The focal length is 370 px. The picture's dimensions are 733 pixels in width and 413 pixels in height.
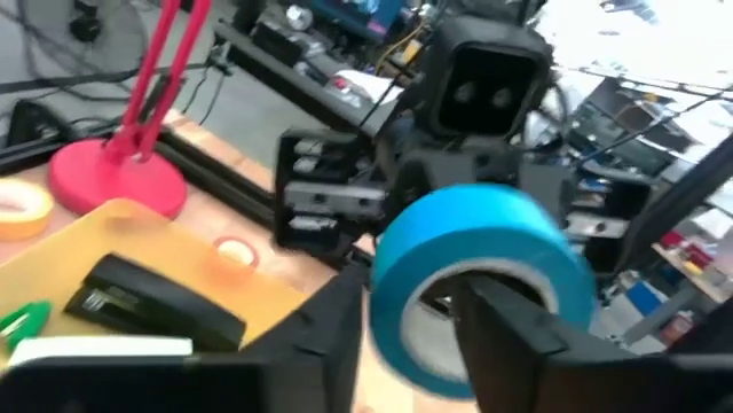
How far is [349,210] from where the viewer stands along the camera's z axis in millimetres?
170

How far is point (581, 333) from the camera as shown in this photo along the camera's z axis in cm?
6.5

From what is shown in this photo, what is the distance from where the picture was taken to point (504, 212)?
0.311 feet

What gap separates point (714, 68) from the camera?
372.2 centimetres

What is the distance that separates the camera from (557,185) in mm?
156

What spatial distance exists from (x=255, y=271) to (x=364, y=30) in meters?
1.04

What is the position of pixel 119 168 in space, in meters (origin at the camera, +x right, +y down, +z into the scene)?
(-0.311, -0.053, 0.458)

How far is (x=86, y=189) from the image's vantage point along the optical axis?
16.06 inches

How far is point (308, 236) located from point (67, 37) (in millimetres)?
2537

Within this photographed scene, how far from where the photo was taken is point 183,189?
0.50 m

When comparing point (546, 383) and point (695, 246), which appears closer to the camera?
point (546, 383)

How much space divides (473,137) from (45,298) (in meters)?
0.36

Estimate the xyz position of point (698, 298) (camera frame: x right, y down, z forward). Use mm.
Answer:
(2915, 783, 3255)

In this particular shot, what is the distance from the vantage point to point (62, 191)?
398mm

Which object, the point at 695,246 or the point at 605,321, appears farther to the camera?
the point at 605,321

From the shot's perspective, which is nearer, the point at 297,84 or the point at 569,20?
the point at 297,84

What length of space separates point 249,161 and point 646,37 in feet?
15.90

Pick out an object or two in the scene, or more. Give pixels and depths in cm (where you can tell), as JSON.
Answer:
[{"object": "small orange roll", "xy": [233, 255]}, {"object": "green stapler remover", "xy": [23, 321], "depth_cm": 28.4}, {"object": "black stapler", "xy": [150, 304], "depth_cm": 32.2}]
